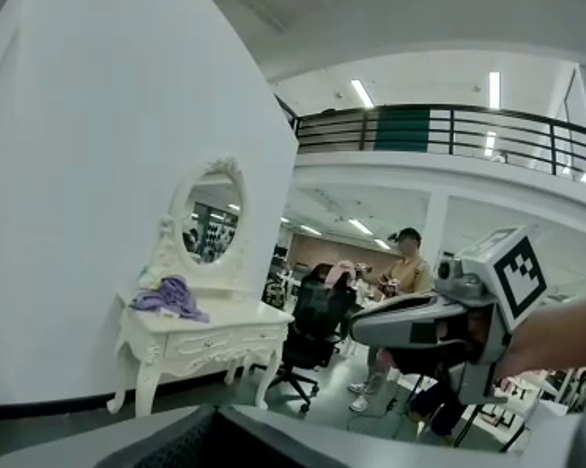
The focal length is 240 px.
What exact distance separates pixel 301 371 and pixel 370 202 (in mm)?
3372

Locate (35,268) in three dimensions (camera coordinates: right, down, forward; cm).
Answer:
(-105.1, 8.6, 61.3)

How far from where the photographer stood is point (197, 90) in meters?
1.213

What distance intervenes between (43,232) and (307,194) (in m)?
4.873

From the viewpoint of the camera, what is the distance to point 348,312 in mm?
2045

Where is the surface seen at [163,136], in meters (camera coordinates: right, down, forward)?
(-0.616, -0.529, 1.083)

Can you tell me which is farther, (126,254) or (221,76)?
(221,76)

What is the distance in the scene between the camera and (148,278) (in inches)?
36.75

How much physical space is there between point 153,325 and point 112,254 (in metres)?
0.463

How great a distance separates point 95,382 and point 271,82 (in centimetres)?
616.6

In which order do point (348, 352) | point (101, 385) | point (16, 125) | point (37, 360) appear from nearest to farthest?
1. point (16, 125)
2. point (37, 360)
3. point (101, 385)
4. point (348, 352)

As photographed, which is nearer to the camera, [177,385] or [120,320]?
[120,320]

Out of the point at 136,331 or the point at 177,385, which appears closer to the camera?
the point at 136,331

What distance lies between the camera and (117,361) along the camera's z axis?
870 millimetres

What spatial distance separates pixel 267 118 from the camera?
170.1cm

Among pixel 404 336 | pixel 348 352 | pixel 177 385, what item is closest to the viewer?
pixel 404 336

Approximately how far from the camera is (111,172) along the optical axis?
0.885 metres

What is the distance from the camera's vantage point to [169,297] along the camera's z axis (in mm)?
898

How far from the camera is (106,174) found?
866 millimetres

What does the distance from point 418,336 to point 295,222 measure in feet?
18.410

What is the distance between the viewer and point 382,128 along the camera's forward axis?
3889 millimetres

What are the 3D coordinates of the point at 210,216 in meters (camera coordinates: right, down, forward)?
(-0.489, -0.118, 1.401)

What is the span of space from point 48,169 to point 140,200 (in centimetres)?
45.5
